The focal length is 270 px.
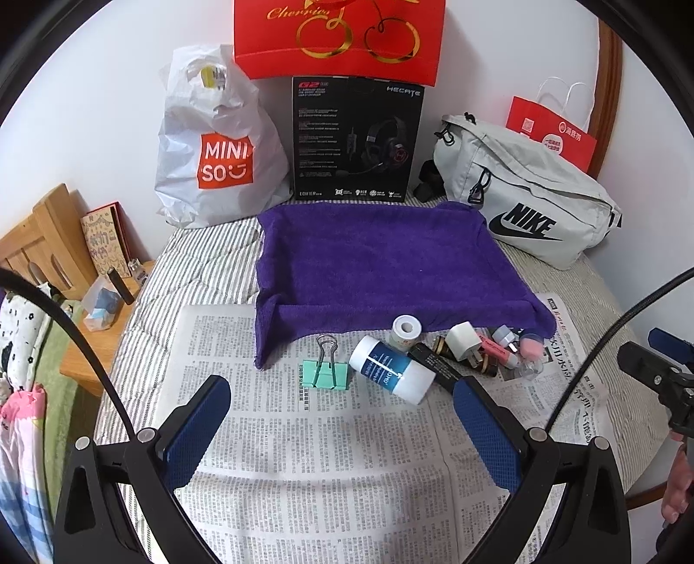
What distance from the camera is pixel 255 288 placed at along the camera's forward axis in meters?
0.322

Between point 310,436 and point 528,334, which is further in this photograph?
point 528,334

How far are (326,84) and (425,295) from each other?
0.344 metres

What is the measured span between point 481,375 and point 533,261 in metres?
0.292

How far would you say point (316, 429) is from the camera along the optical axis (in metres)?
0.213

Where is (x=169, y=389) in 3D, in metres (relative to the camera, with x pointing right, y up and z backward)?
(-0.178, -0.091, -0.223)

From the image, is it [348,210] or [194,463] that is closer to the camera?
[194,463]

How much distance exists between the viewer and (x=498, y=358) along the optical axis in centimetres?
25.8

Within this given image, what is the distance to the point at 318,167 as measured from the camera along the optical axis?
41.8 centimetres

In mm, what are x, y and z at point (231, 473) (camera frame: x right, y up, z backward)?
(-93, -146, -177)

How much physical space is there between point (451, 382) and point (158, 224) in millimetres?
721

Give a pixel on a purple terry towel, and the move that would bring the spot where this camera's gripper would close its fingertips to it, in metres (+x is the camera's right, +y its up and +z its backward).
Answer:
(382, 260), offset (0.055, 0.089, -0.226)

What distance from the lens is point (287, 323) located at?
25.8 cm

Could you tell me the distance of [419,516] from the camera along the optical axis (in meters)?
0.158

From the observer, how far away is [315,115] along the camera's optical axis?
0.344m

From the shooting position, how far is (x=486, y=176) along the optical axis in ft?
1.172

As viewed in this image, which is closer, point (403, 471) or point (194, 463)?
point (194, 463)

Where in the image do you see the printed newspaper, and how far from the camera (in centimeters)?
[312, 469], 18.8 centimeters

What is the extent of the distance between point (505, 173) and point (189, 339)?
524mm
